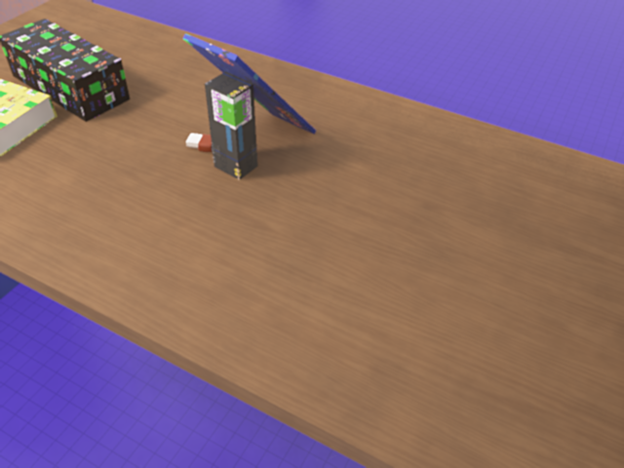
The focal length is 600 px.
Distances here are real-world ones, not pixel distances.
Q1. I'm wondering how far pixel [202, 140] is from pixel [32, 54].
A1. 27.2 centimetres

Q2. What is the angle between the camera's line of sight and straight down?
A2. 45 deg

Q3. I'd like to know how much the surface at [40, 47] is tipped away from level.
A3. 0 deg

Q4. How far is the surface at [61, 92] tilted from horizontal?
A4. 90 deg

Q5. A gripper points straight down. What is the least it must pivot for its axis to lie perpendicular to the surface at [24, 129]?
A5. 89 deg

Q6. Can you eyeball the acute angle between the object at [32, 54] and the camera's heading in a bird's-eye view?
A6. 52 deg

